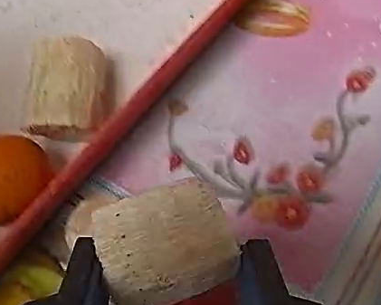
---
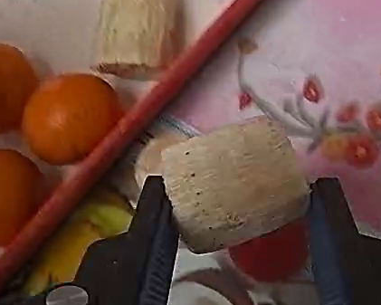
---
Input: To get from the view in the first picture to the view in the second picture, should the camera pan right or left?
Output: left
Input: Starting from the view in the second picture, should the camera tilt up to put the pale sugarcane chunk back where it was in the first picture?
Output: yes
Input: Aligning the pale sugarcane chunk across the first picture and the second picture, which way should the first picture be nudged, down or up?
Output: up
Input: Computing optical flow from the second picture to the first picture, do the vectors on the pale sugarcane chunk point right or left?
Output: left
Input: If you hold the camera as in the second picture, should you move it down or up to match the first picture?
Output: up
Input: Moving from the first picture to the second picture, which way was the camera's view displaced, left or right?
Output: left
